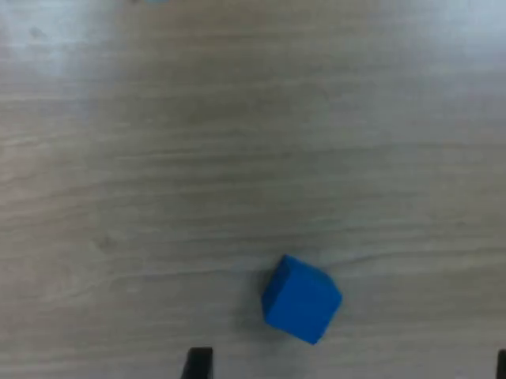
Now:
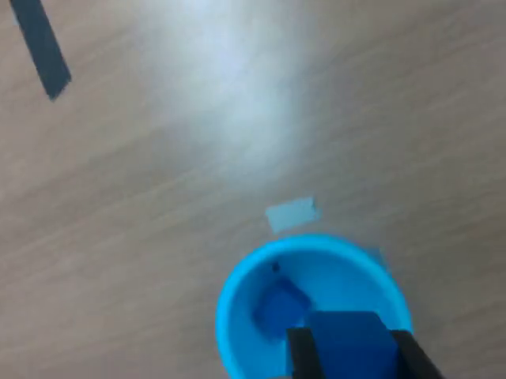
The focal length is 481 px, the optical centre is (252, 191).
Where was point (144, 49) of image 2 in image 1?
out of view
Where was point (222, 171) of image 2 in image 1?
out of view
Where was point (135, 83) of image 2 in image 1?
out of view
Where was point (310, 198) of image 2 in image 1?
out of view
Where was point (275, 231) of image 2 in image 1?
out of view
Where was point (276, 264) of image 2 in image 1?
out of view
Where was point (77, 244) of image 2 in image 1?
out of view
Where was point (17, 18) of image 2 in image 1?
out of view
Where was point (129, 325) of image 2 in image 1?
out of view
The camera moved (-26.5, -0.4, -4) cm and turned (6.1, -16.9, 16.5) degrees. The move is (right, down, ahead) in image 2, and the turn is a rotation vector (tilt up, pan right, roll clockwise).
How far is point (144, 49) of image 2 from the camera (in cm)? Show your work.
Same point in image 1: out of view, so can't triangulate
Depth ~ 33.6 cm
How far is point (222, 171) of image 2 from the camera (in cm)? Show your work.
Same point in image 1: out of view, so can't triangulate
Depth ~ 32.8 cm
